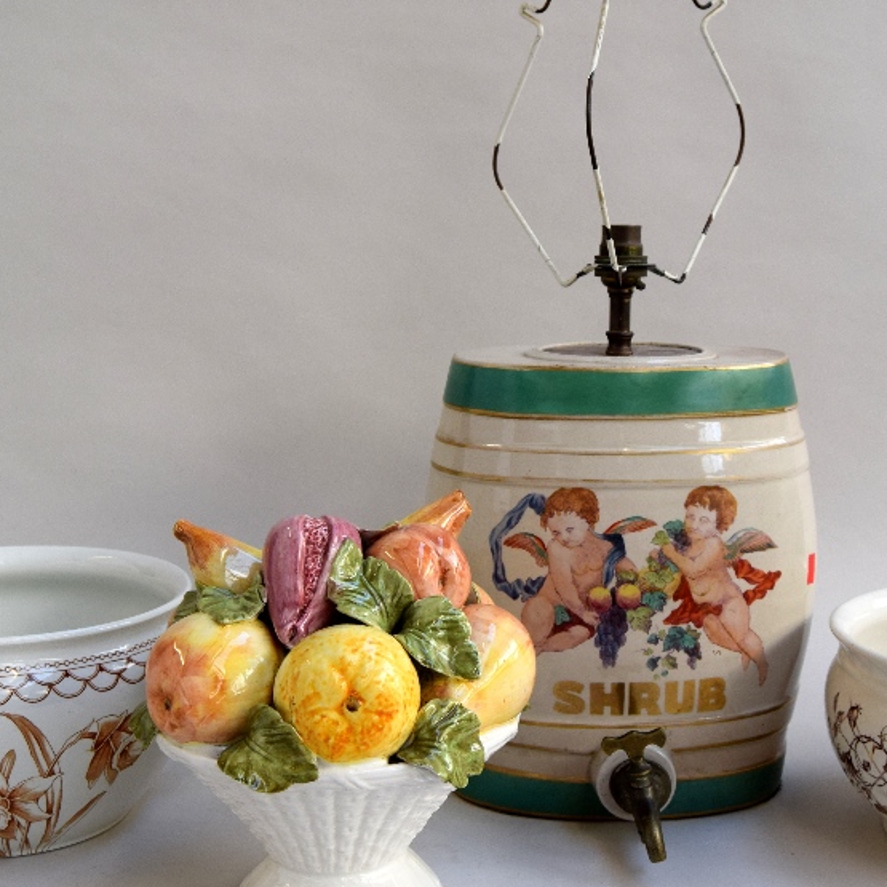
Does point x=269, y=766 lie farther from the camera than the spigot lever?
no

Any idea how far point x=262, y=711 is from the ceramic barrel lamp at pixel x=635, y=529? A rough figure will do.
1 ft

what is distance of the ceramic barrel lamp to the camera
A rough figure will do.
4 ft

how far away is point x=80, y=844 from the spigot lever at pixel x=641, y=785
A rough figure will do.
1 ft

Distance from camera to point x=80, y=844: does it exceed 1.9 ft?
yes

